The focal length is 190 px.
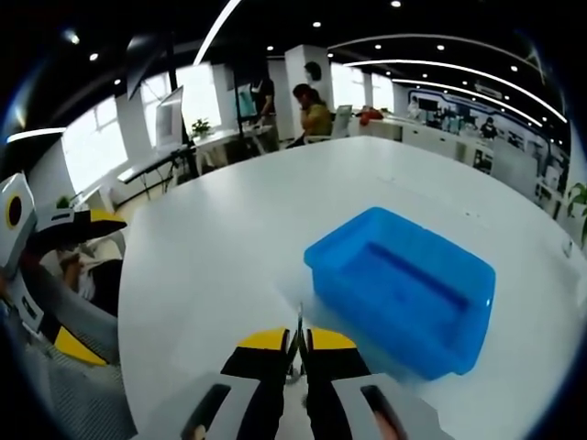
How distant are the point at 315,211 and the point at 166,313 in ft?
0.879

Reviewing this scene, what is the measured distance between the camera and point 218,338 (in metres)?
0.156

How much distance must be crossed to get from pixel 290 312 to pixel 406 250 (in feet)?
0.478

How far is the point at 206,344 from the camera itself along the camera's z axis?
150 millimetres

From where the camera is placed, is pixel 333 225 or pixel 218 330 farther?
pixel 333 225

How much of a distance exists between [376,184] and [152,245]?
0.475m

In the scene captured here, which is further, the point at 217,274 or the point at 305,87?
the point at 305,87

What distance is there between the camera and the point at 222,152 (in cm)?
251.9

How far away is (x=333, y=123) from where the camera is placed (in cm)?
174.5

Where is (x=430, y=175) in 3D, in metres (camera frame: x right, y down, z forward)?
(0.379, -0.165, 0.432)

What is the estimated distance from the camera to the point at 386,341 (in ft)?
0.412

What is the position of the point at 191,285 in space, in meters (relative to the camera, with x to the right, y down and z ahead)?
(-0.131, 0.064, 0.212)

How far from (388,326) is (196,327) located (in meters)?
0.178

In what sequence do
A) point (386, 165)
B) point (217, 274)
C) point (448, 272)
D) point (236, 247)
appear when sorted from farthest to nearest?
point (386, 165)
point (236, 247)
point (217, 274)
point (448, 272)

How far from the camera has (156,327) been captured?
160 mm

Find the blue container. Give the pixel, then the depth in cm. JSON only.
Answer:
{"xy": [386, 331], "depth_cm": 11.9}

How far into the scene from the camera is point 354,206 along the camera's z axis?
32.2 cm

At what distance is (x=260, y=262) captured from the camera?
0.236 m
